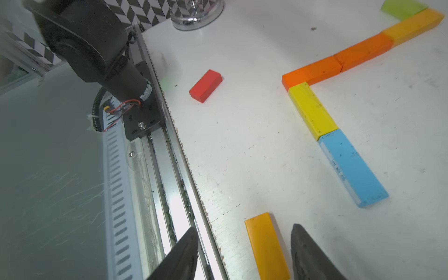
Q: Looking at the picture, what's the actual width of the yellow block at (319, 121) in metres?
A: 0.033 m.
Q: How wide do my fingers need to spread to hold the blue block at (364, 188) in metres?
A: 0.032 m.
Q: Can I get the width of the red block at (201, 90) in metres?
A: 0.034 m.
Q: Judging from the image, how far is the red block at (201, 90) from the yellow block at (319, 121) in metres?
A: 0.196 m.
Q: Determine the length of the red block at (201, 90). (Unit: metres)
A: 0.064 m.
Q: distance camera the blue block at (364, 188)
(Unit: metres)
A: 0.167 m.
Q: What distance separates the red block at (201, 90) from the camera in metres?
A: 0.281 m.
